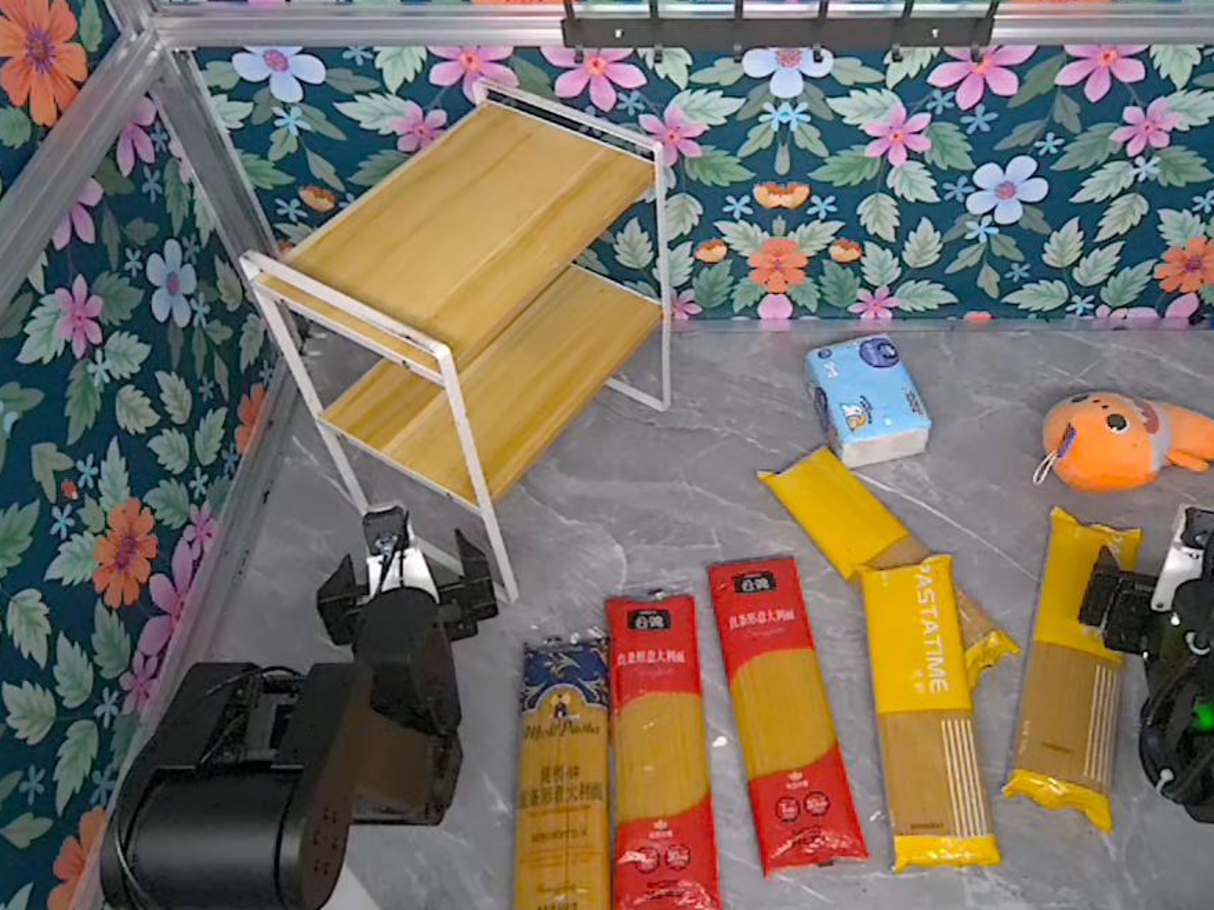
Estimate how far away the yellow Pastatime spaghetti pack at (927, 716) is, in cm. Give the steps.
Edges: (906, 558), (948, 875)
Actual span ≈ 27.7 cm
Apparent span = √((948 − 906)² + (875 − 558)²) = 320 px
Focal length ≈ 1010 px
Depth = focal length × actual span ÷ apparent span = 1010 × 27.7 ÷ 320 = 87.4 cm
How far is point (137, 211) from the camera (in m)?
0.985
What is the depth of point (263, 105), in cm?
103.6
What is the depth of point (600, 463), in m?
1.118
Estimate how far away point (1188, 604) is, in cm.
73.4
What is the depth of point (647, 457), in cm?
111.8
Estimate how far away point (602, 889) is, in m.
0.821
